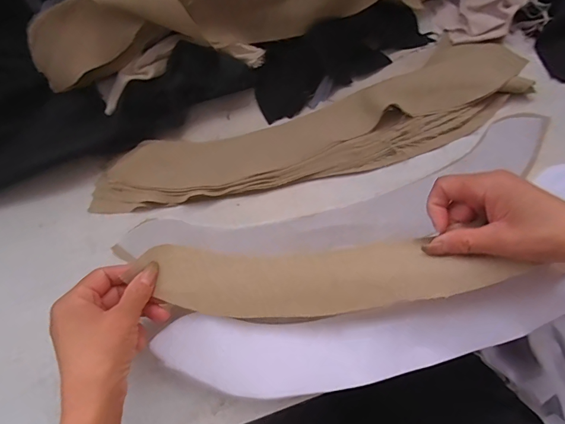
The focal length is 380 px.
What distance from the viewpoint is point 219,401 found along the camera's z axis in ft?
1.094

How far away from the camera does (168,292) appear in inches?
12.83

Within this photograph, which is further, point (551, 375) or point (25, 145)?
point (551, 375)

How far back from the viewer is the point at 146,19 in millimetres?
366

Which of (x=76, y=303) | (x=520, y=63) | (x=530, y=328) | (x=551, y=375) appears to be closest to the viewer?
(x=76, y=303)

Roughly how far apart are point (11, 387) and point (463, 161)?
19.58 inches

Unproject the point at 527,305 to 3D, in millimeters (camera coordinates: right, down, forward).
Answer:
(203, 78, 313)

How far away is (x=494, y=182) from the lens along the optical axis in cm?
27.7

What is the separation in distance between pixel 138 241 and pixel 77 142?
0.465 ft

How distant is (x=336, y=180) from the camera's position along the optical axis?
39.9 centimetres

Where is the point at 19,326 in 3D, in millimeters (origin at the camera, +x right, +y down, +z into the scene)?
(-256, 112, 368)

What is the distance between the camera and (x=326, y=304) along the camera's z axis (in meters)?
0.311

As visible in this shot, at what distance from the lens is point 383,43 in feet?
1.503

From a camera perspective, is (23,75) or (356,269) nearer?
(356,269)

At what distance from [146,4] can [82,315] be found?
11.21 inches

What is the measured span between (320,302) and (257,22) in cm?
31.2

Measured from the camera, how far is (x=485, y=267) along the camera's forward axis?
0.952ft

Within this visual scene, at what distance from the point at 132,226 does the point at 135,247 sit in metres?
0.023

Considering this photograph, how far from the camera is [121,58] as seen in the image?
1.305ft

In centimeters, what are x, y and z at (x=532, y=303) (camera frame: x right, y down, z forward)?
(20.8, 7.6, 31.4)

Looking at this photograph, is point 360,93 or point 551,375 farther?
point 551,375

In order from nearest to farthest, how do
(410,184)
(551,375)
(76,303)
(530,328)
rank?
1. (76,303)
2. (530,328)
3. (410,184)
4. (551,375)

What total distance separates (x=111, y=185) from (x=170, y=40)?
16.7cm
